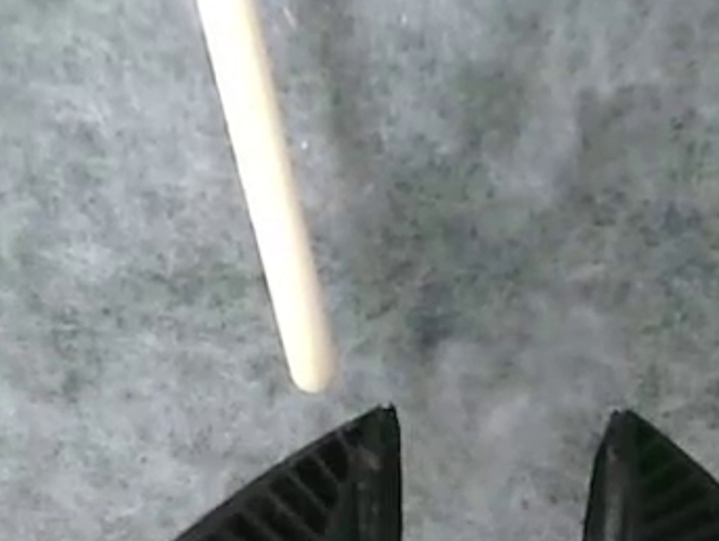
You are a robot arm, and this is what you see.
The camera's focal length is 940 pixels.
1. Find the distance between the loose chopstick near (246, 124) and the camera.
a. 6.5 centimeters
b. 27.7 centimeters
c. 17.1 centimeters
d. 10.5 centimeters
d
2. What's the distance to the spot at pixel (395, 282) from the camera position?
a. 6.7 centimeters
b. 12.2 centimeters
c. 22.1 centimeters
b
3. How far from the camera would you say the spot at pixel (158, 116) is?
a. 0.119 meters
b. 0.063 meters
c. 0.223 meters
a
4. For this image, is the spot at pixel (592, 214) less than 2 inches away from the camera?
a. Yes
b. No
b
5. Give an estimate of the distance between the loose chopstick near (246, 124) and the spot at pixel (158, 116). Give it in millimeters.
19 millimeters
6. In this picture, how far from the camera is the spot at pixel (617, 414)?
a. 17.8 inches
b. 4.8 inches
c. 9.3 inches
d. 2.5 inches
b
